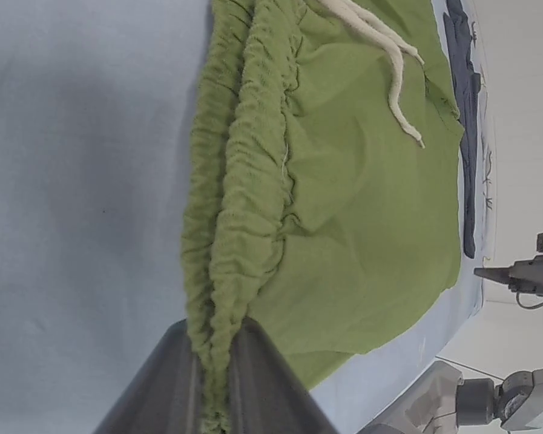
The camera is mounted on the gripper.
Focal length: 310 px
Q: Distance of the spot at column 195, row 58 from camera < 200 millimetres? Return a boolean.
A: true
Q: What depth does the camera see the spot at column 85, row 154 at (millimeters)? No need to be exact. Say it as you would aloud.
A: eighty-two millimetres
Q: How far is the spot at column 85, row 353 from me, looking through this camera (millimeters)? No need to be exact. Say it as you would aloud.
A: eighty-eight millimetres
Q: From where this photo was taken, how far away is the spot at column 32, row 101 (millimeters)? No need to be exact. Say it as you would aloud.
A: sixty-eight millimetres
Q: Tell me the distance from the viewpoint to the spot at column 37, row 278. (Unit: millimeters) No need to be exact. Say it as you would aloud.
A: seventy-five millimetres
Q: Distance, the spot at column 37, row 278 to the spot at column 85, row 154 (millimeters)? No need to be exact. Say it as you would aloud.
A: forty millimetres
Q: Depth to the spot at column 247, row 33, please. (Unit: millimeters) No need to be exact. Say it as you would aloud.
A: one hundred four millimetres
